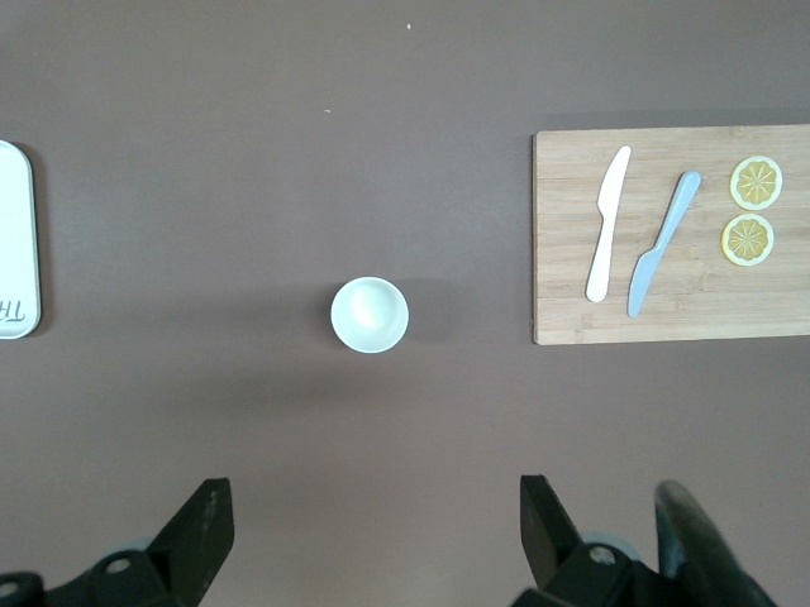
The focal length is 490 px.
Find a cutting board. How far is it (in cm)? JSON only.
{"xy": [684, 304], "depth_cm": 55.9}
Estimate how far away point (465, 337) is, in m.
0.572
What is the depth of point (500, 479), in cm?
59.3
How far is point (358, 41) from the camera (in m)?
0.532
